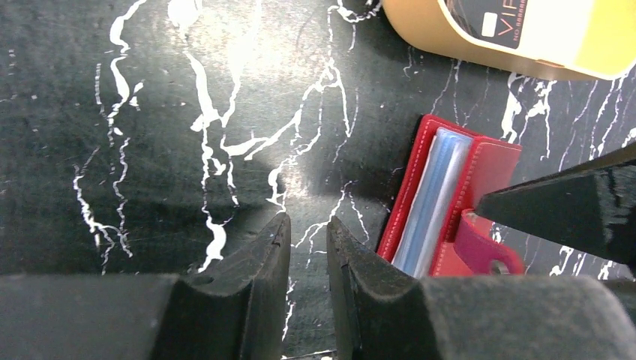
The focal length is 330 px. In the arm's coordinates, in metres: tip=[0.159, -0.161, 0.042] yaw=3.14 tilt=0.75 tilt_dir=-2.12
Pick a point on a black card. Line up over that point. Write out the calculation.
Black card: at (489, 19)
Where the gripper would land: (284, 204)
Gap right in the image ≈ 0.101 m
Gap up in the image ≈ 0.094 m
Image right, in the arm's axes = (cos(yaw), sin(yaw)) = (cos(3.14), sin(3.14)) = (-1.000, 0.002)
Image up, in the arm's axes = (-sin(yaw), cos(yaw)) = (-0.002, -1.000)
Move = gap right · image right + gap up · image up = 0.101 · (-1.000, 0.002) + 0.094 · (-0.002, -1.000) = (-0.101, -0.094) m
New position = tip + move = (0.159, -0.161) + (-0.101, -0.094) = (0.058, -0.255) m
Distance to move = √((-0.101)² + (-0.094)²) = 0.138 m
Lined up before the move (within 0.02 m)? 0.138 ≥ 0.02, so no
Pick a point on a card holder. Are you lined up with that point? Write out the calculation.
Card holder: at (493, 154)
Where the gripper would land: (284, 204)
Gap right in the image ≈ 0.118 m
Gap up in the image ≈ 0.023 m
Image right, in the arm's axes = (cos(yaw), sin(yaw)) = (cos(3.14), sin(3.14)) = (-1.000, 0.002)
Image up, in the arm's axes = (-sin(yaw), cos(yaw)) = (-0.002, -1.000)
Move = gap right · image right + gap up · image up = 0.118 · (-1.000, 0.002) + 0.023 · (-0.002, -1.000) = (-0.118, -0.023) m
New position = tip + move = (0.159, -0.161) + (-0.118, -0.023) = (0.041, -0.184) m
Distance to move = √((-0.118)² + (-0.023)²) = 0.120 m
Lined up (within 0.02 m)? 0.120 ≥ 0.02, so no
